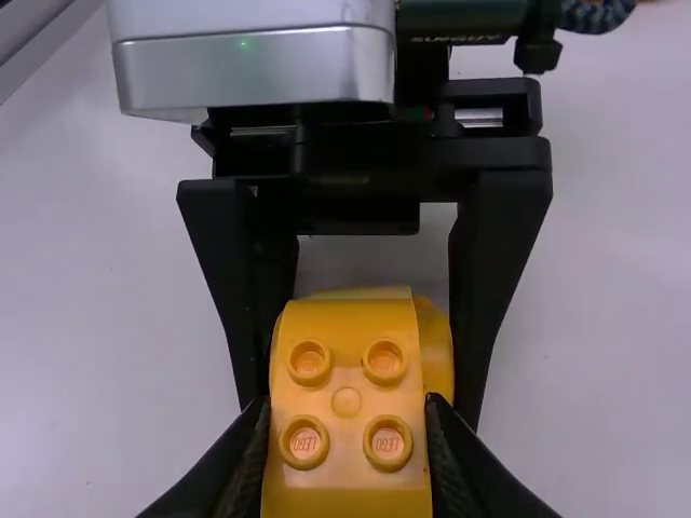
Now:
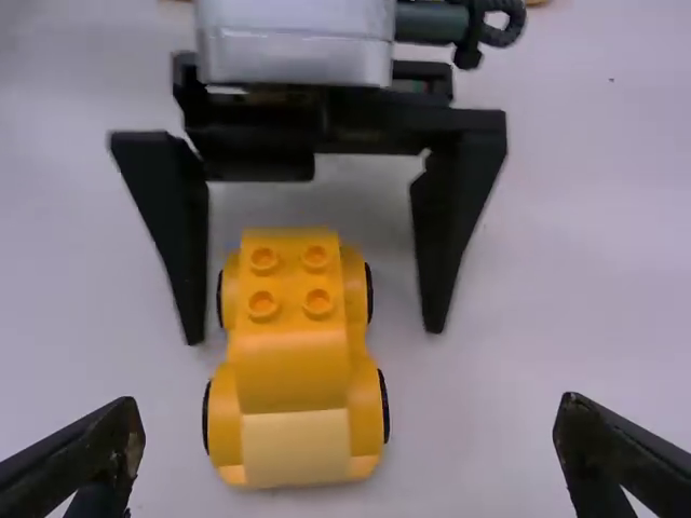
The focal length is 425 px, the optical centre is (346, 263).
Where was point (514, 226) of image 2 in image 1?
[640, 276]
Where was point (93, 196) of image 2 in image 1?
[146, 218]
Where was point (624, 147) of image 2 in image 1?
out of view
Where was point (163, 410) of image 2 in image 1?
hidden
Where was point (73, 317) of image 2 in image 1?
[108, 357]
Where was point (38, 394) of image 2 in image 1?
[59, 448]
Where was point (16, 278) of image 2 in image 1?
[59, 307]
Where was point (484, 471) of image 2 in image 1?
out of view
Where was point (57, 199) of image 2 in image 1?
[111, 219]
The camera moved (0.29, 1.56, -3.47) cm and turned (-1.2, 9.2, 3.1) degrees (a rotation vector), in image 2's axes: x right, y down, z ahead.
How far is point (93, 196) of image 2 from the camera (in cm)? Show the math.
Same point in image 1: (146, 218)
Lens distortion: small
With the camera's turn undone = (146, 218) rotated by (1.2, -9.2, -3.1) degrees = (52, 218)
Parallax in x = 52 - 93 = -41 px
Pixels from centre = 52 - 346 = -294 px
Depth = (focal length × move right - pixels from centre × move ahead) / parallax = (425 × 0.29 - (-294) × (-3.47)) / (-41) = (123.25 - 1020.18) / (-41) = -896.93 / (-41) = 21.9 cm
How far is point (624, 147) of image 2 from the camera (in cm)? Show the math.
Same point in image 1: out of view, so can't triangulate
Depth ≈ 27.2 cm
